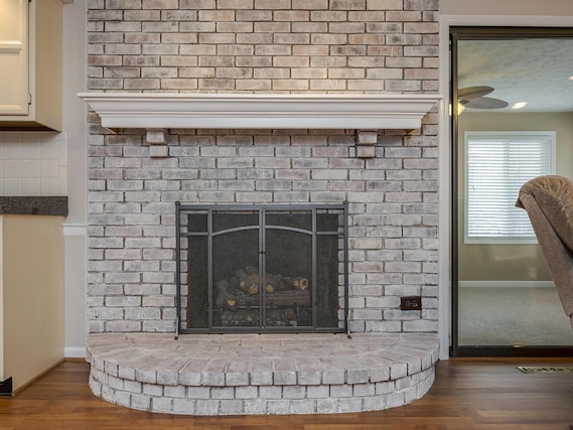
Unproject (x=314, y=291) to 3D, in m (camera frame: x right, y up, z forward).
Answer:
(0.15, -0.41, 2.62)

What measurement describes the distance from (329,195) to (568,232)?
1154mm

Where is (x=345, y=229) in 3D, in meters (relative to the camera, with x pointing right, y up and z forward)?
(0.32, -0.08, 2.64)

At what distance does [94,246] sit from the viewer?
264 centimetres

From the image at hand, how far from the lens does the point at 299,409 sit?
6.74 ft

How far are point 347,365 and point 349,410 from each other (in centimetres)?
18

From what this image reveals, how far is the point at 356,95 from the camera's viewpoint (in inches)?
95.5

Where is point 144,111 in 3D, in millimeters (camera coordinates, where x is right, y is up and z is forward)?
(-704, 514, 2412)

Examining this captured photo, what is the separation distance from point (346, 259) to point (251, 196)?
2.02ft

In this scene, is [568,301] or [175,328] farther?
[175,328]

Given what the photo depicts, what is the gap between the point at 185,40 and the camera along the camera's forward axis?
2655mm

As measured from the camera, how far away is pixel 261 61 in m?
2.68

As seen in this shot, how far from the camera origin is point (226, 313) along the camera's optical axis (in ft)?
8.61

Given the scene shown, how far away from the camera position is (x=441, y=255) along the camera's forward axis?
2.75 metres

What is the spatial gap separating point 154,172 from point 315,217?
91 centimetres

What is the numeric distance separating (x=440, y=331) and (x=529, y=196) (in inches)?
41.2

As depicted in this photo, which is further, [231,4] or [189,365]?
[231,4]

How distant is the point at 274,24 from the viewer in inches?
105

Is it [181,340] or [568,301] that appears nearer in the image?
[568,301]

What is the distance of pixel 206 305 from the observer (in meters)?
2.61

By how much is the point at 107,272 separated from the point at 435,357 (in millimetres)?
1754
